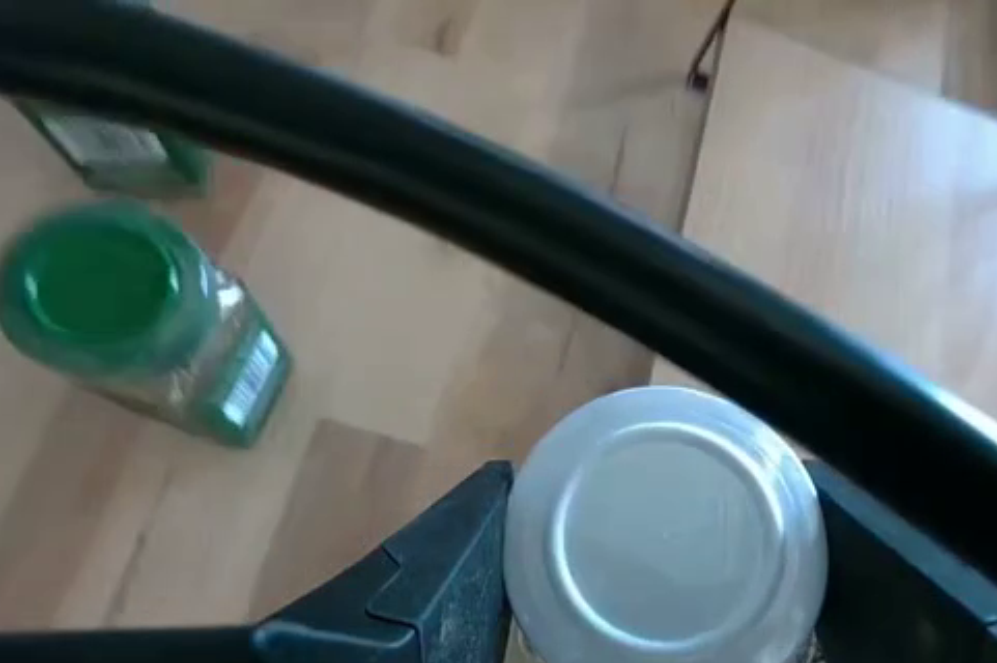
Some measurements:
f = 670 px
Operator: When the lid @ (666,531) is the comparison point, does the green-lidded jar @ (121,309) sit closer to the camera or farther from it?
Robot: farther
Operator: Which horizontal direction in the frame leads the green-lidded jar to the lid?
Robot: right
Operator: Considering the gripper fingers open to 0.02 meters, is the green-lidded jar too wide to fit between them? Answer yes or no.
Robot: yes
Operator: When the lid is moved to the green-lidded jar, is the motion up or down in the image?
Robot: up
